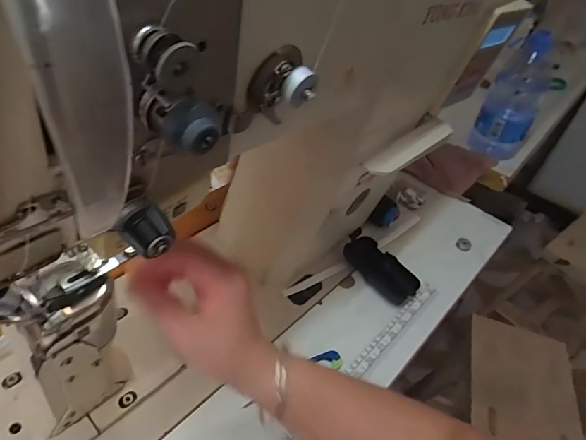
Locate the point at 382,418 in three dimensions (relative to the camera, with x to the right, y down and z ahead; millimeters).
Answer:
(72, 159, 342)

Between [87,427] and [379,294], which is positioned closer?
[87,427]

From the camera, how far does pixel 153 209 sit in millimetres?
193

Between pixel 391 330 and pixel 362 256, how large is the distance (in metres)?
0.107

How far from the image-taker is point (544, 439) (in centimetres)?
73.7

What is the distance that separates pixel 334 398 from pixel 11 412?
29.7 centimetres

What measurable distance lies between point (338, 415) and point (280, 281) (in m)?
0.216

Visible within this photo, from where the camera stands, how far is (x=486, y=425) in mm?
747

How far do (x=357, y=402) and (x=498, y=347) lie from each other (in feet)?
1.970

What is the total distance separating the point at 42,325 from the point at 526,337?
0.849 meters

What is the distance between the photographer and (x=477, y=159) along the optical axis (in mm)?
835

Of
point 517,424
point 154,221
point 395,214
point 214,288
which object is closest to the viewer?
point 154,221

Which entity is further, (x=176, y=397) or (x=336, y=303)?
(x=336, y=303)

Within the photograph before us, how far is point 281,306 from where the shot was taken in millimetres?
532

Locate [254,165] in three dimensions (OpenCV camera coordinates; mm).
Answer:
(-41, -59, 452)

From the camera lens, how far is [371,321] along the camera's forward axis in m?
0.563

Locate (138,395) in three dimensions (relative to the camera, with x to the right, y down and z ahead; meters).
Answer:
(-0.157, 0.178, 0.426)

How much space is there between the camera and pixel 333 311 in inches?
23.39

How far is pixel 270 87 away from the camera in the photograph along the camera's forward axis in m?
0.210

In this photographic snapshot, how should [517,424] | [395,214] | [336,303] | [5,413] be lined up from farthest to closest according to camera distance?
1. [517,424]
2. [395,214]
3. [336,303]
4. [5,413]

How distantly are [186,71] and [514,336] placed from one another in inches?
34.76

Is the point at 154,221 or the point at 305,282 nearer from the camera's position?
the point at 154,221

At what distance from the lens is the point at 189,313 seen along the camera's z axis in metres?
0.301
